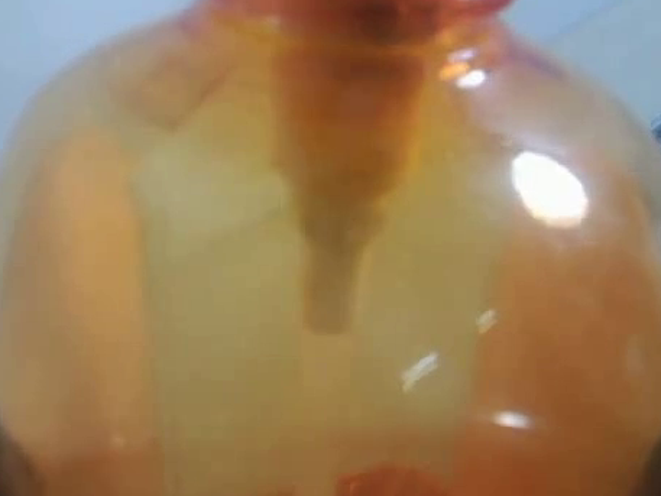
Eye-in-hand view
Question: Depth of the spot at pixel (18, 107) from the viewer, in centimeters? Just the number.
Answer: 42.0

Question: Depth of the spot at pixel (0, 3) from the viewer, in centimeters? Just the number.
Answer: 39.0

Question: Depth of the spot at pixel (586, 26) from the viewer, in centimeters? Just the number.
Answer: 52.2

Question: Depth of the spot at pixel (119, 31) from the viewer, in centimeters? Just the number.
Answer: 41.9

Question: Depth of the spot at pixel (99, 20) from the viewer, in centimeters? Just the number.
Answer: 41.2

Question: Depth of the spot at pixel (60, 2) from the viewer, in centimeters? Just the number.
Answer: 40.0

